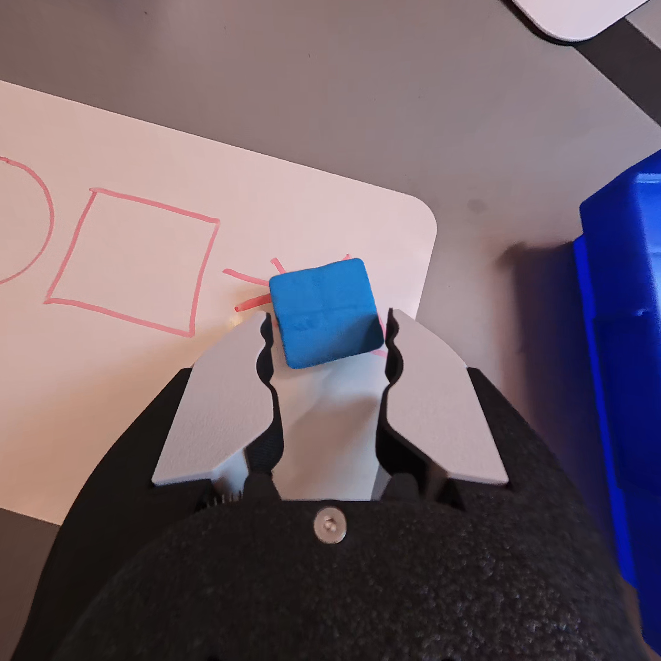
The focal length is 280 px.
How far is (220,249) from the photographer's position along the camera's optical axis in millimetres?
166

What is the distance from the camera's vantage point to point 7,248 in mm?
162

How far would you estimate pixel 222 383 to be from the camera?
85mm

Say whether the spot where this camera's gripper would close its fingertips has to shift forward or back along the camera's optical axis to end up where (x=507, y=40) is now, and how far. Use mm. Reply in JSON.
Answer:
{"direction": "forward", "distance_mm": 48}

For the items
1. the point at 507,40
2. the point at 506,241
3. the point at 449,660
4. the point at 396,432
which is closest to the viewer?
the point at 449,660

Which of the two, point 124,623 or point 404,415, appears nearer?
point 124,623

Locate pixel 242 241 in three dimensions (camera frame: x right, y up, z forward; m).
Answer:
(-0.053, 0.053, 0.167)

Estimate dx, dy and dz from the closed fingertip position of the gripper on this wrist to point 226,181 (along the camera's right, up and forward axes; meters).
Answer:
(-0.064, 0.084, 0.028)

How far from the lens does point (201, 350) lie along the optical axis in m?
0.157

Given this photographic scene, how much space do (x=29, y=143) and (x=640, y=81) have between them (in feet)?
1.325

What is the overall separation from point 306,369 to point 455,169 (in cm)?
15.8

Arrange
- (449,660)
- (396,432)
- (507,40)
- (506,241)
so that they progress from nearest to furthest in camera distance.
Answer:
(449,660), (396,432), (506,241), (507,40)

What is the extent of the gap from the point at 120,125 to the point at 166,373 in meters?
0.160

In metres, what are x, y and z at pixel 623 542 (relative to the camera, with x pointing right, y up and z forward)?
(0.147, -0.106, 0.139)

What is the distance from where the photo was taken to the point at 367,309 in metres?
0.138

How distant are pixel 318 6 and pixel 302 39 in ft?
0.098

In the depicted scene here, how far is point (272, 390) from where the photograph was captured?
3.26 inches

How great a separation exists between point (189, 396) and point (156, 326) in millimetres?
99

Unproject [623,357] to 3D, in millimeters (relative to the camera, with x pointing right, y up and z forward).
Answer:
(131, -12, 123)

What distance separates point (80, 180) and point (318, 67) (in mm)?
168

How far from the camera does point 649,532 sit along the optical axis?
11.5 cm

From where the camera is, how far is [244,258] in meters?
0.165

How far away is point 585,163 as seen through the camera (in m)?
0.180

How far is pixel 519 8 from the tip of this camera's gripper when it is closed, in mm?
263

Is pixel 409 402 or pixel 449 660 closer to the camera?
pixel 449 660

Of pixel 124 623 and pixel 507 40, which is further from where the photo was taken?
pixel 507 40

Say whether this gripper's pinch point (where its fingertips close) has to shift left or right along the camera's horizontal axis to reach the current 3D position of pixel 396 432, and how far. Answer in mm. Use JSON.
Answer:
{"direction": "right", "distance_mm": 17}
